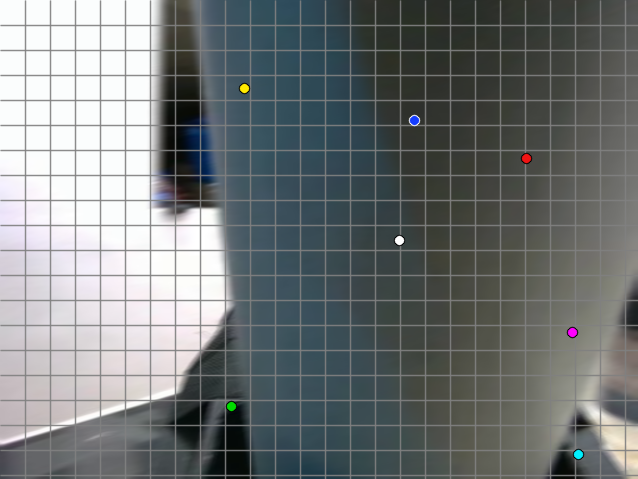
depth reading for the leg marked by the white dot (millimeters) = 43
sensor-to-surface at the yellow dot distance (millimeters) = 43
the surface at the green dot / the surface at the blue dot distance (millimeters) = 51
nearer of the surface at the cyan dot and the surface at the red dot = surface at the red dot
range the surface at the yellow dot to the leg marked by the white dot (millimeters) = 23
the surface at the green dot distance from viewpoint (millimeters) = 63
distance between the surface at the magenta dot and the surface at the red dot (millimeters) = 26
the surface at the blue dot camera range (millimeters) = 39
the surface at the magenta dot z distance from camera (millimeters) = 52
